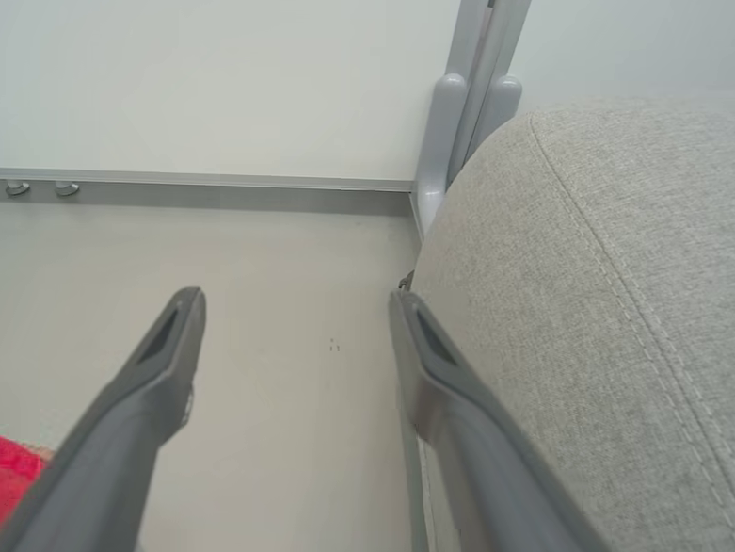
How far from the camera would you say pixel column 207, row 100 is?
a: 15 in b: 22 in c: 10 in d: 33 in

b

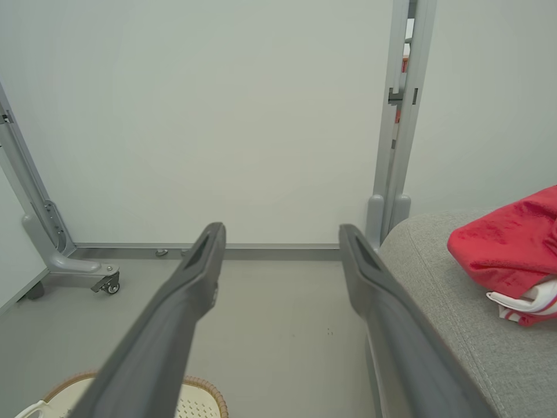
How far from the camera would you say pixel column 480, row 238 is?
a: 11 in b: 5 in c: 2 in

a

